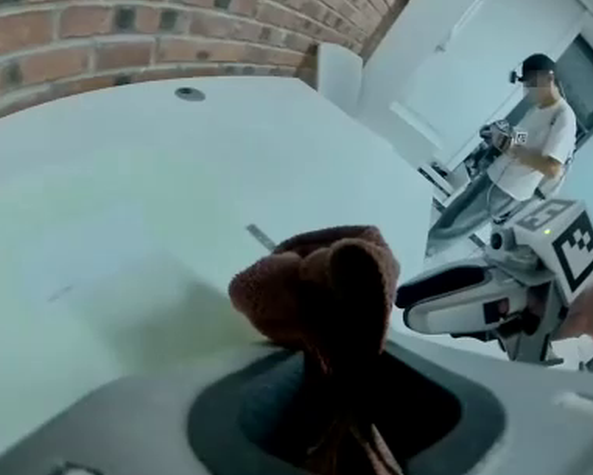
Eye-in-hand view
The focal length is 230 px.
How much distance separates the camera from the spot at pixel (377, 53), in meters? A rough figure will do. 0.94 meters
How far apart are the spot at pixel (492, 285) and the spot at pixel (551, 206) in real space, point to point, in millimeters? 103 millimeters
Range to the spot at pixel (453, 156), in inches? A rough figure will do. 80 inches
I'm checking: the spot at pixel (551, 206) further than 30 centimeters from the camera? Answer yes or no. no
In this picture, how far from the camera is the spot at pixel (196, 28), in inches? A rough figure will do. 14 inches
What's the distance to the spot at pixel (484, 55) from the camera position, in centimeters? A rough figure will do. 132 centimeters
